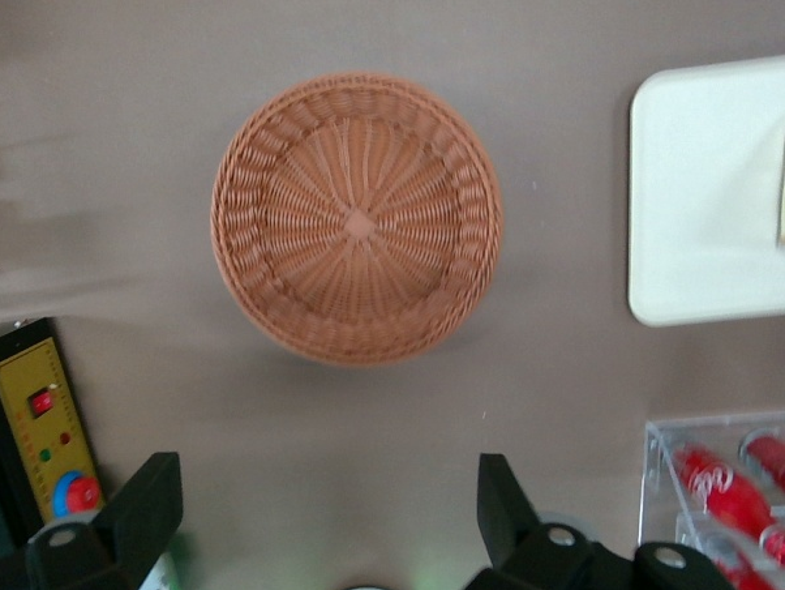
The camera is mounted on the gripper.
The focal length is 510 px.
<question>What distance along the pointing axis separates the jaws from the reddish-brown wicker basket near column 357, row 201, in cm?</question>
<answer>40.1 centimeters</answer>
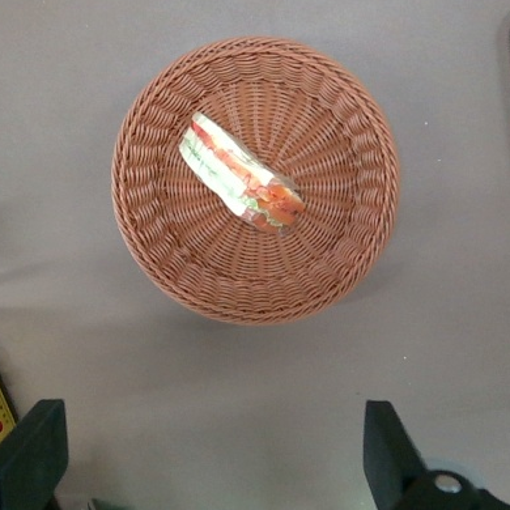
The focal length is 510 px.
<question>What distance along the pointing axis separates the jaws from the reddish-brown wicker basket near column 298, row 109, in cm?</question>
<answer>39.9 centimeters</answer>
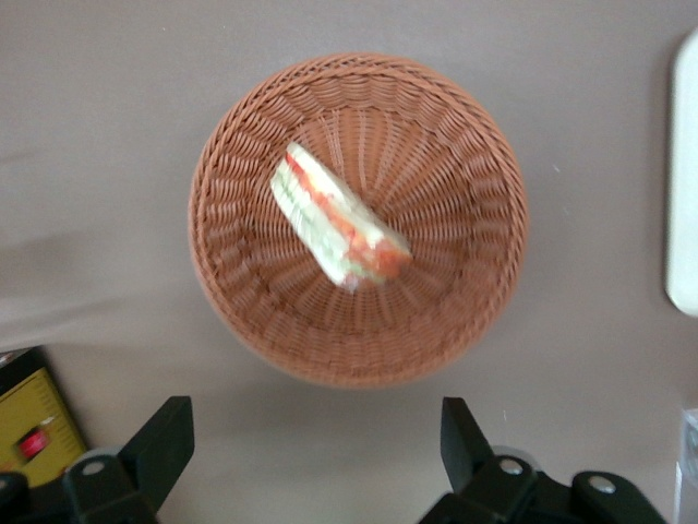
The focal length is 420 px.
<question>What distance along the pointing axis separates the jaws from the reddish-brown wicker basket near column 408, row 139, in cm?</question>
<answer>24.0 centimeters</answer>
